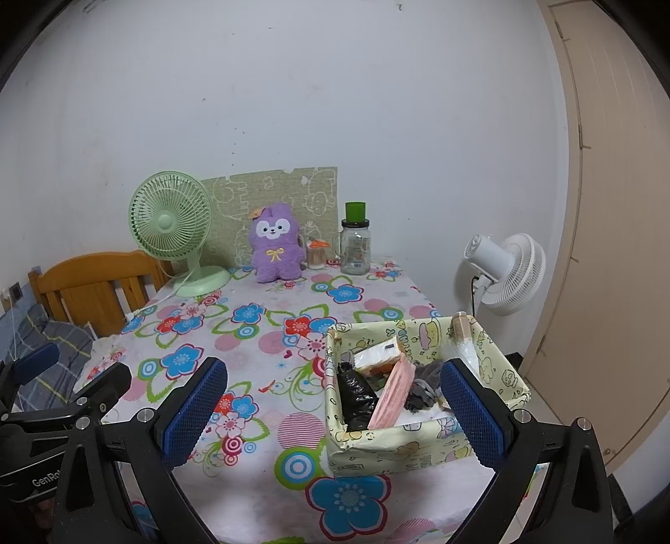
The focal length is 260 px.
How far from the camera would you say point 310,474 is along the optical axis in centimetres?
22.1

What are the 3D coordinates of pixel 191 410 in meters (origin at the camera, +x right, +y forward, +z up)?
(-0.049, 0.072, -0.043)

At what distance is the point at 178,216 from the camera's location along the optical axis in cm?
48.1

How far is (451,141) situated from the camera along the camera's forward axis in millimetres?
670

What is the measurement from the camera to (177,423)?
6.2 centimetres

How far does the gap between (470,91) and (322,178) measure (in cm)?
61.3

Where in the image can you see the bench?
(104, 289)

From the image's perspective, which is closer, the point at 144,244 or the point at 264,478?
the point at 264,478

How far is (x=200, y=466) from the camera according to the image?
0.215 metres

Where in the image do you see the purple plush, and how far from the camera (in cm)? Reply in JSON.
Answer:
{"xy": [277, 247], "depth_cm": 64.4}

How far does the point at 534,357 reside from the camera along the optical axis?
3.434 feet

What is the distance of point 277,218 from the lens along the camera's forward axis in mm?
675

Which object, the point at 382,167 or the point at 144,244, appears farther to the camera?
the point at 382,167

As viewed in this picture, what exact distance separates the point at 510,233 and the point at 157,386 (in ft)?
3.815

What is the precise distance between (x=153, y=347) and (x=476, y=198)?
101.6cm

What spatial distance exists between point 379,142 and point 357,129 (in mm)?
75

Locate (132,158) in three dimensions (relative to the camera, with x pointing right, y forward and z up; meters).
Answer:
(-0.645, 0.565, 0.413)

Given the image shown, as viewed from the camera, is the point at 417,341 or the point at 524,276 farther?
the point at 524,276

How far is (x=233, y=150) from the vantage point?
0.628m
